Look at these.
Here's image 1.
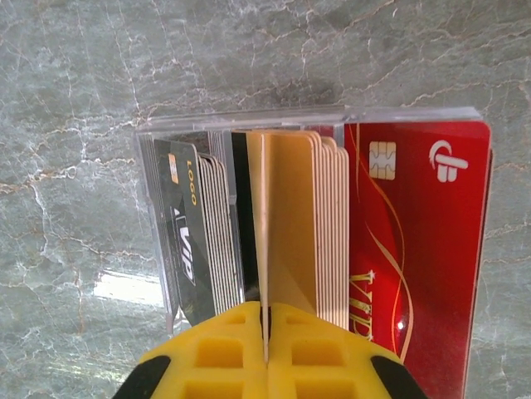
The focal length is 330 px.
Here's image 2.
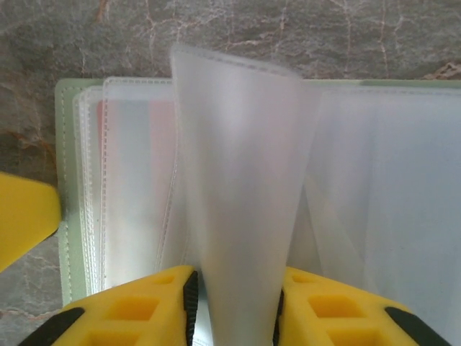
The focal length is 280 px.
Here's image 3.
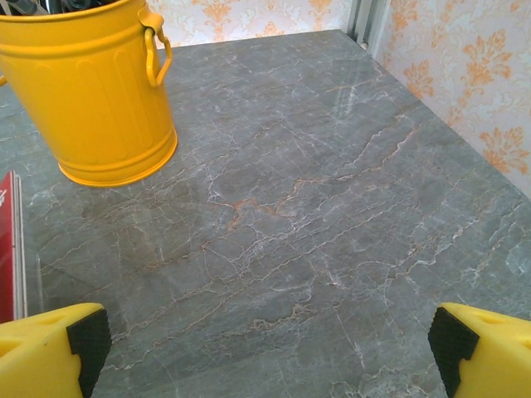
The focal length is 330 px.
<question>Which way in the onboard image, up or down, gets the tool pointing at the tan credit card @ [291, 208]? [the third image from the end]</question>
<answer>Up</answer>
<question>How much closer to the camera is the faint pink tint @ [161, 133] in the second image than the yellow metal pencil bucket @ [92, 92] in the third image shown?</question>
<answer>8.9 centimeters</answer>
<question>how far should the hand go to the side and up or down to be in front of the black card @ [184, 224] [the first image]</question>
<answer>Left 3.2 centimeters, up 1.1 centimeters</answer>
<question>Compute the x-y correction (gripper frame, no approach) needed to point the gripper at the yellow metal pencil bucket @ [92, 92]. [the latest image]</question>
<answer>Left 10.1 centimeters, up 4.6 centimeters</answer>
